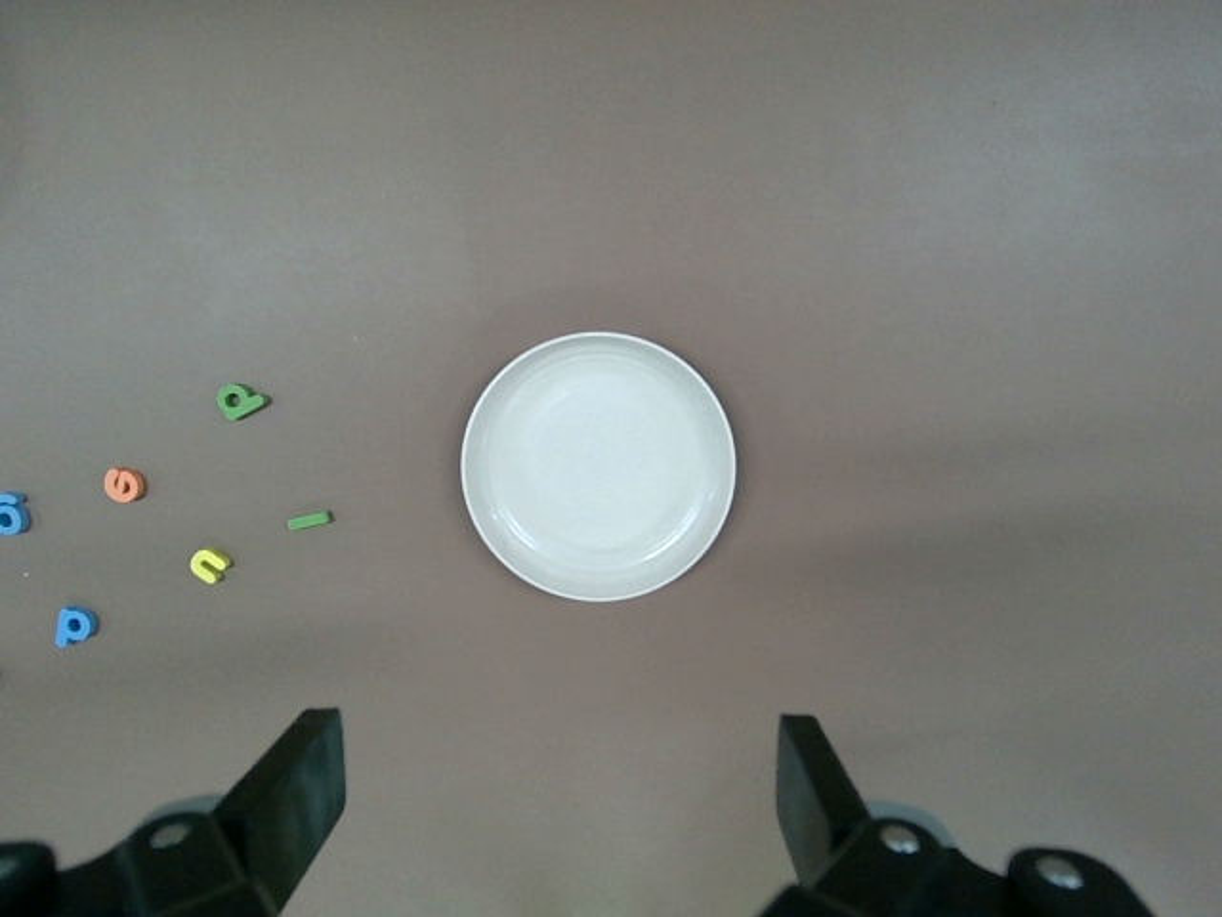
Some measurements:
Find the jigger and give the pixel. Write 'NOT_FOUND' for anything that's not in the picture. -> NOT_FOUND
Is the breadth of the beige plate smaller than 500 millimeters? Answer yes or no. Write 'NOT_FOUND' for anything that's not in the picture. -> Yes.
